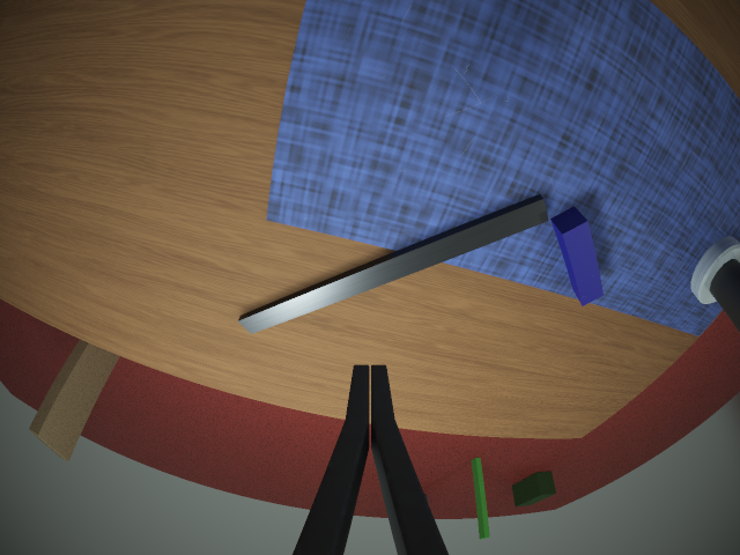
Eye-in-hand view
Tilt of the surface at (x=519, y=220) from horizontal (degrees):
0 deg
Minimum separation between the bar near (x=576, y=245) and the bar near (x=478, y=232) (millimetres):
6 millimetres
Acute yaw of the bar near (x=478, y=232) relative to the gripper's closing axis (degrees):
28 deg
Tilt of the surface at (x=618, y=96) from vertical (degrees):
90 deg
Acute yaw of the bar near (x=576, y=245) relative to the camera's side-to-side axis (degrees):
55 deg
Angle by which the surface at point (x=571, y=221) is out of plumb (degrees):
1 deg
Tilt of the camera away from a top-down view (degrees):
39 deg
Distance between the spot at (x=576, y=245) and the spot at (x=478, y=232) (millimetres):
80 millimetres
